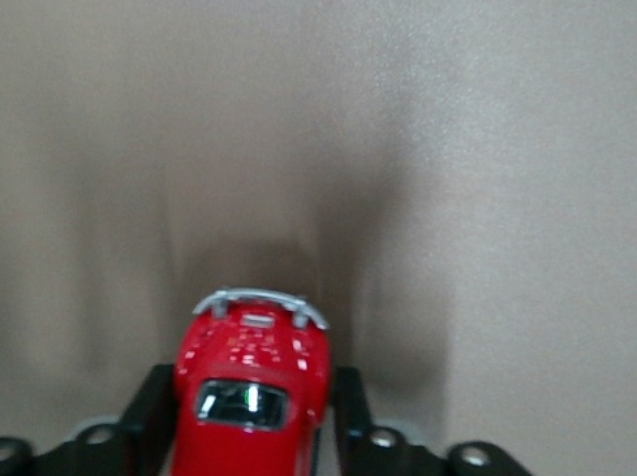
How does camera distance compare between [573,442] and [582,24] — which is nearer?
[582,24]

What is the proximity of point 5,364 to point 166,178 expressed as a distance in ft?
0.279

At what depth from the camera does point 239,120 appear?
0.147 metres

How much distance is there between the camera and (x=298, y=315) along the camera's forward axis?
0.142m

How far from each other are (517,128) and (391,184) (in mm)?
39

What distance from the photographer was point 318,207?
152mm

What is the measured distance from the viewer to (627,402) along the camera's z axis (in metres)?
0.161

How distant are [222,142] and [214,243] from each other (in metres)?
0.031

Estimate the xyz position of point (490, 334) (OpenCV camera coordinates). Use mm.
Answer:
(52, 29, 158)

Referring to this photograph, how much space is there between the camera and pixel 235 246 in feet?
0.508

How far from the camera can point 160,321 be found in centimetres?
16.0

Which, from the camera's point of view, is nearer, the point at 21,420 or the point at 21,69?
the point at 21,69

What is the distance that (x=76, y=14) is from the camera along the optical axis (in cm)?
14.2

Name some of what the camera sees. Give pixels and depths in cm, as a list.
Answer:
- red beetle toy [249,398]: 12.9 cm

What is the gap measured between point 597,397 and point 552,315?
0.030 m

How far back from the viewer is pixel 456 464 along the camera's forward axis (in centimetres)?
10.9

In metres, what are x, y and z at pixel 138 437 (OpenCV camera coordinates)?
(-0.043, 0.048, 0.121)
